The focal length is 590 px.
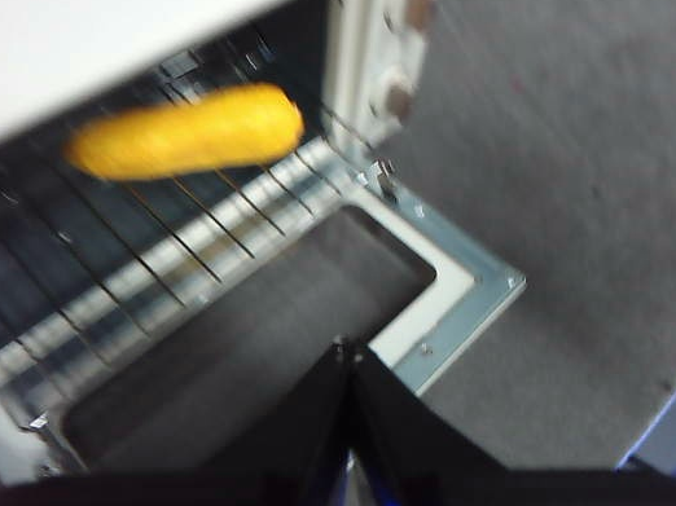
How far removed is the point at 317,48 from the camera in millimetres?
356

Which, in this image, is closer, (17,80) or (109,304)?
(17,80)

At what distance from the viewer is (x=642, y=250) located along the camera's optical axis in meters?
0.44

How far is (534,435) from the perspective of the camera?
367mm

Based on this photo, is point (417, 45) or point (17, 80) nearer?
point (17, 80)

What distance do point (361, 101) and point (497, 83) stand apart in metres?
0.19

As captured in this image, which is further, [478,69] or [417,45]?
[478,69]

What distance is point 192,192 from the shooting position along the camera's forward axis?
0.38m

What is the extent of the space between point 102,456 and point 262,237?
166 mm

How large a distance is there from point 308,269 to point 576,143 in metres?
0.26

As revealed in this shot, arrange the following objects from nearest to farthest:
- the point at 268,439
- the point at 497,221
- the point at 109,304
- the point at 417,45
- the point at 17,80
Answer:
the point at 268,439 < the point at 17,80 < the point at 109,304 < the point at 417,45 < the point at 497,221

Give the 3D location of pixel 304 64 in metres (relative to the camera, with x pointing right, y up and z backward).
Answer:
(-0.021, 0.123, -0.380)

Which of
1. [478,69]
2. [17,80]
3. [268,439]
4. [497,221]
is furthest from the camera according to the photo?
[478,69]

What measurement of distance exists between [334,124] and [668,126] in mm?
316

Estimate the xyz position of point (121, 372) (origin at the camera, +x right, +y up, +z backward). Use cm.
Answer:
(-13.5, -7.4, -37.3)

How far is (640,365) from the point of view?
39.5 centimetres

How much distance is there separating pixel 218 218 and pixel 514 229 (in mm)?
223

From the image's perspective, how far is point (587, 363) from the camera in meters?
0.39

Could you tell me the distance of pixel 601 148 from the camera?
19.45 inches

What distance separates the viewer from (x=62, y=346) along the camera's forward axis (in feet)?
1.14

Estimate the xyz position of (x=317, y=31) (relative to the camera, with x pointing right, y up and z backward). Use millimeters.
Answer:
(-12, 131, -347)

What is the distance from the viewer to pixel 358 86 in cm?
37.7

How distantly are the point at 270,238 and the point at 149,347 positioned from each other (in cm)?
10.7
